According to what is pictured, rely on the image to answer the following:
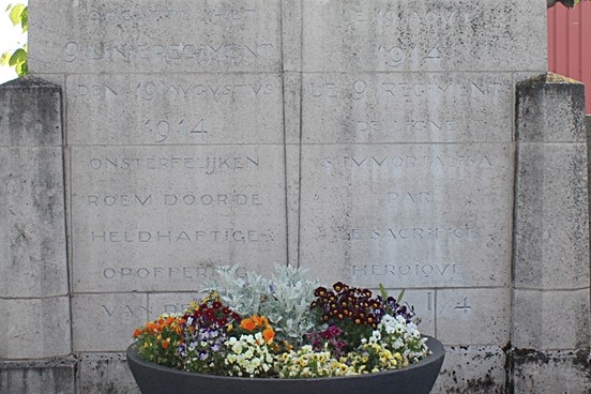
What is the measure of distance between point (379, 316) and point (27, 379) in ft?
6.82

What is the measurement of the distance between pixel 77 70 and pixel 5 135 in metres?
0.52

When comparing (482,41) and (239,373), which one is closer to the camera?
(239,373)

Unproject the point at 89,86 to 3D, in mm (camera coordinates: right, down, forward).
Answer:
(-1118, -601, 5359)

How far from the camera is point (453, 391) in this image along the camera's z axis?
218 inches

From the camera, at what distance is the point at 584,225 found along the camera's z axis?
5.38 metres

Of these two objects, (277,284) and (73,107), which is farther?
(73,107)

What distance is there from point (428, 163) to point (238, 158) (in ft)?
3.45

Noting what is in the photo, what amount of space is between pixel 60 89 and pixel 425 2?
6.70 feet

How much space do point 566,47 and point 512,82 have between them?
33.3 ft

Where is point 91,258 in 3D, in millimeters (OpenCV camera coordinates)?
(-1114, 336, 5404)

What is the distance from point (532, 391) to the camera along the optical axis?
5.38 m

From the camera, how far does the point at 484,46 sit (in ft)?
17.9

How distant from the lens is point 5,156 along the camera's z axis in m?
5.20

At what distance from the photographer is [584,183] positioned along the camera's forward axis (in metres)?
5.38

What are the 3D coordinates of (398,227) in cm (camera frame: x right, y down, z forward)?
(57, 17, 546)

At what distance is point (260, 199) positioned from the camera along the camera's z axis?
542 cm

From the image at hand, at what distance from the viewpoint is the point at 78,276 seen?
5409 mm

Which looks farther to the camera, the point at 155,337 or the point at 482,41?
the point at 482,41

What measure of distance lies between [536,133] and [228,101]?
1689 mm

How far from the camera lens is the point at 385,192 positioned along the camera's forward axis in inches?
214
